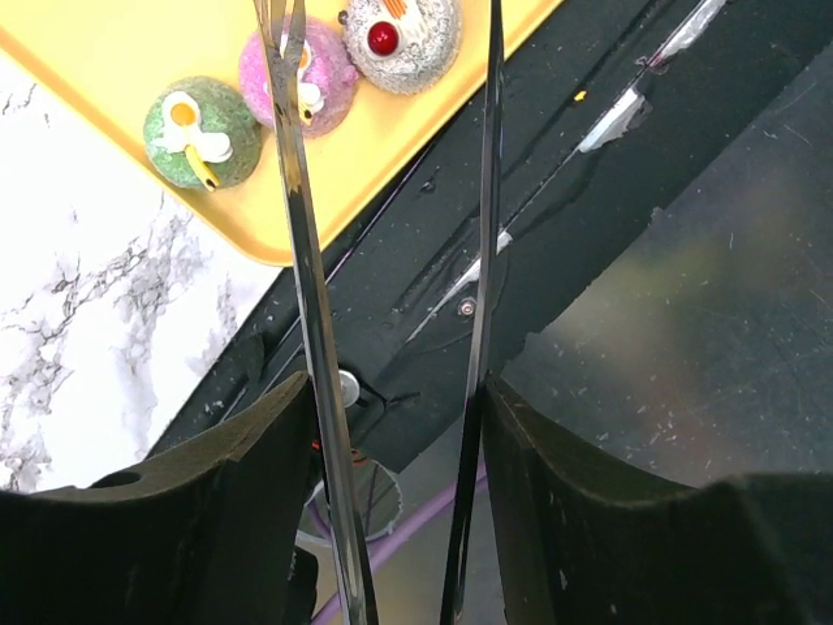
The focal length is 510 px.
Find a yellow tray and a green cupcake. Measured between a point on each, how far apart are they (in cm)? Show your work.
Yellow tray: at (106, 55), depth ≈ 25.4 cm
Green cupcake: at (201, 130), depth ≈ 23.8 cm
Offset in the image plane ≈ 7.1 cm
Depth offset = 25.4 - 23.8 = 1.6 cm
Distance = √(offset in the image plane² + depth offset²) = √(7.1² + 1.6²) = 7.3 cm
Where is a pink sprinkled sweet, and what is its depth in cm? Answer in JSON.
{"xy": [328, 77], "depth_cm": 23.3}
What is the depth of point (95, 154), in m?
0.28
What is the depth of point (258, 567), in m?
0.09
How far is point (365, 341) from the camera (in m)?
0.33
